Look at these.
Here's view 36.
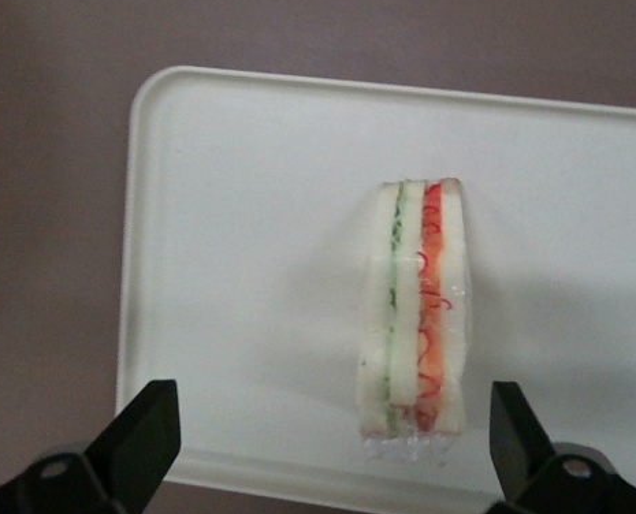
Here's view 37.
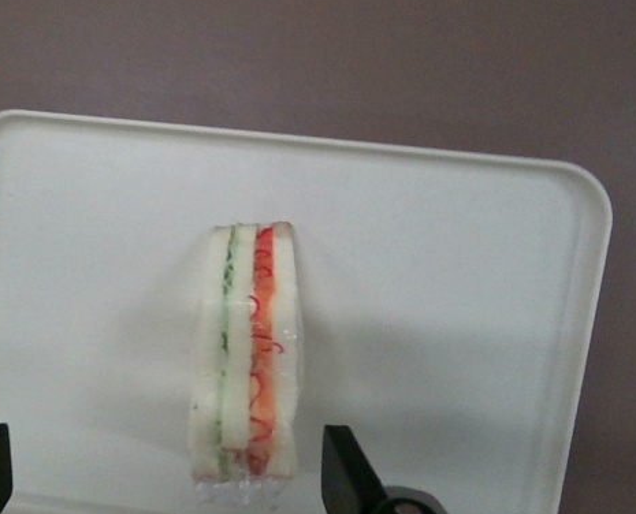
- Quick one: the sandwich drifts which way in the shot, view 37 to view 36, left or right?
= right
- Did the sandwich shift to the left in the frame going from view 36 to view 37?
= yes
